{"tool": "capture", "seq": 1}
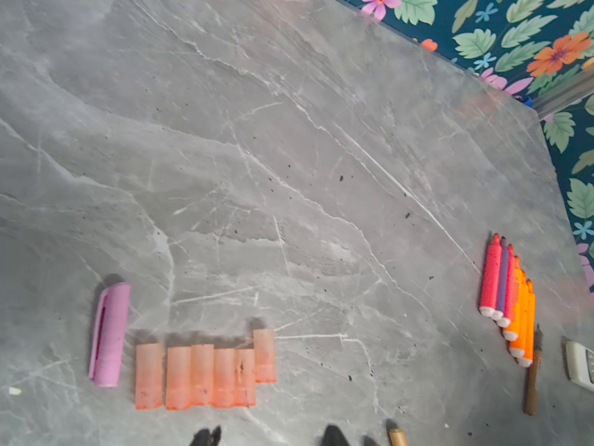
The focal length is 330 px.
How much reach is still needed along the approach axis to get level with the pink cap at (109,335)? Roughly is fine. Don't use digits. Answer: nine centimetres
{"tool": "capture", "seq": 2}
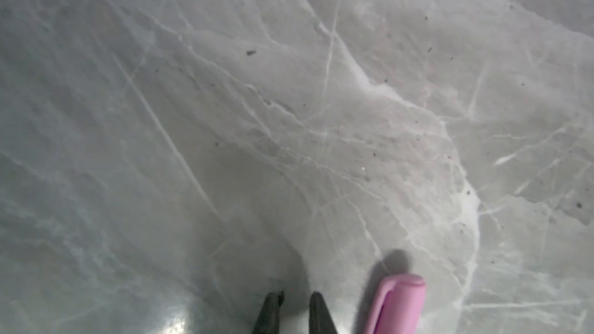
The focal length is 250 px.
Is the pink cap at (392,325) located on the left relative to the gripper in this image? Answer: no
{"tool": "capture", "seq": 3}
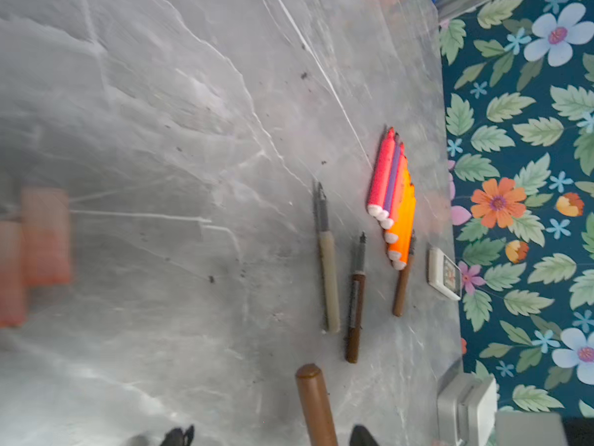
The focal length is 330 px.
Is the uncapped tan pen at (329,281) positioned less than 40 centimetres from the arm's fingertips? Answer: yes
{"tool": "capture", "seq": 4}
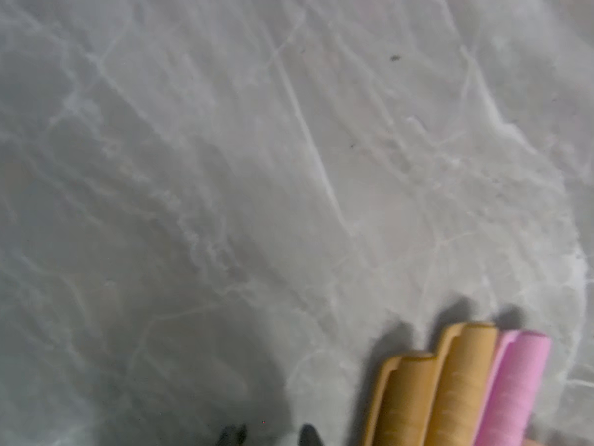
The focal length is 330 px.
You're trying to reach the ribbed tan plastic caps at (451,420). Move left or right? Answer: right
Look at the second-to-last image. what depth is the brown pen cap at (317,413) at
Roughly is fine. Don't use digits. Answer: sixteen centimetres
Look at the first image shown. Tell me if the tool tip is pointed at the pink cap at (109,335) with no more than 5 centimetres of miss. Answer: no
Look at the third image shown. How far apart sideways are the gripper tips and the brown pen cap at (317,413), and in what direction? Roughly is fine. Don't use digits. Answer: two centimetres right
